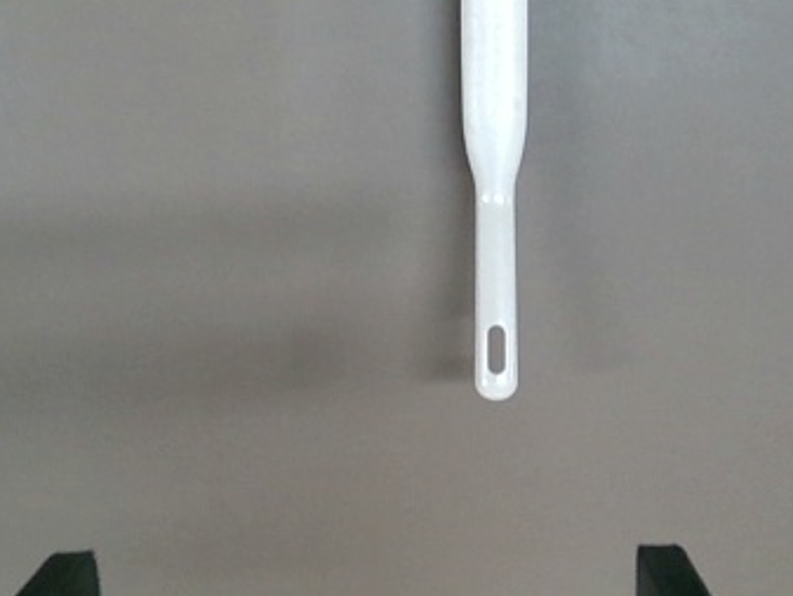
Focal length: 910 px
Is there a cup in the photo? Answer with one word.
No
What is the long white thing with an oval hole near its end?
It is the handle of a utensil or tool whose other end is out of view.
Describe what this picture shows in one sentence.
A white handle with a slot near its rounded end reaches in from the top of the view over a plain grey surface, with two dark gripper tips at the bottom corners.
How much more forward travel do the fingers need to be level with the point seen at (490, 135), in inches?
~15.1 inches.
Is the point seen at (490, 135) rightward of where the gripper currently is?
Yes.
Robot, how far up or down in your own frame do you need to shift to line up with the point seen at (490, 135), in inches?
Up by 2.9 inches.
